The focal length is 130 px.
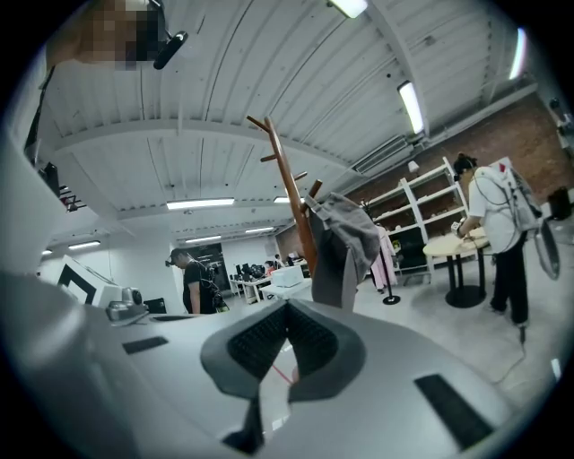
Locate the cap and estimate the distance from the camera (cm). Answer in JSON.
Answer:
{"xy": [346, 242], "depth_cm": 20.9}

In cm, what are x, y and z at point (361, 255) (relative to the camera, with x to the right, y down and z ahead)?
(12.3, 4.0, 20.8)

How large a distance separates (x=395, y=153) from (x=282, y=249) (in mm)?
4418

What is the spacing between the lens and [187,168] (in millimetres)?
1708

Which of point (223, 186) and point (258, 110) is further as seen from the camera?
point (223, 186)

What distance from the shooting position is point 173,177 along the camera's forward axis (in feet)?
5.65

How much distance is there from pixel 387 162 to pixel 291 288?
3291 mm

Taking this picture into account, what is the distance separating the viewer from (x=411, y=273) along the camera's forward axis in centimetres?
219.6

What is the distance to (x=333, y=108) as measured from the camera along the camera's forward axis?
4.585 feet

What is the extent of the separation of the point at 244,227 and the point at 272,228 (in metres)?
0.99

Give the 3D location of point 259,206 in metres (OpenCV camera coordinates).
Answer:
(-0.764, -0.664, 3.573)

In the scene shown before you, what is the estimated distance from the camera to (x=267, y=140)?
5.133ft

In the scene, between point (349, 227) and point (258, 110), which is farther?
point (258, 110)

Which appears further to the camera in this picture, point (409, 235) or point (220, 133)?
point (409, 235)

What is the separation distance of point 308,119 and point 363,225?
6.631 ft

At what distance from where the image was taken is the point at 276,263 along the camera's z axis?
13.256ft

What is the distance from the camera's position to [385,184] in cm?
277.9

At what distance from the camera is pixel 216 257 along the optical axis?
4658mm
